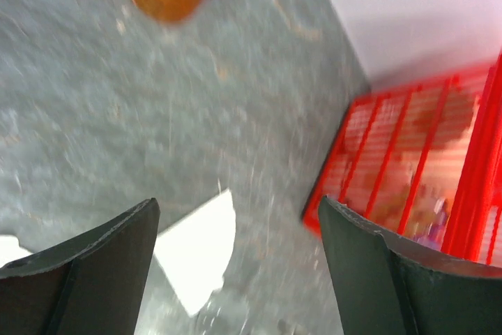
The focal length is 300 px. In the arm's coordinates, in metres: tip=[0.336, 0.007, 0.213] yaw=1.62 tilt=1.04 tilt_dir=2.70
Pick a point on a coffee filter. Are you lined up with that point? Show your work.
Coffee filter: at (196, 259)
Going straight down, the gripper lands at: (116, 183)
Error right in the picture ≈ 0.094 m
Error up in the picture ≈ -0.098 m
Picture right, in the arm's axes = (cos(yaw), sin(yaw)) = (cos(1.62), sin(1.62)) = (-0.049, 0.999)
Picture up, in the arm's axes = (-sin(yaw), cos(yaw)) = (-0.999, -0.049)
Move = error right * picture right + error up * picture up = 0.094 * (-0.049, 0.999) + (-0.098) * (-0.999, -0.049) = (0.093, 0.099) m
New position = tip + move = (0.336, 0.007) + (0.093, 0.099) = (0.429, 0.106) m
Length of the move = sqrt(0.093^2 + 0.099^2) = 0.136 m
Lined up (within 0.02 m)? 0.136 >= 0.02, so no
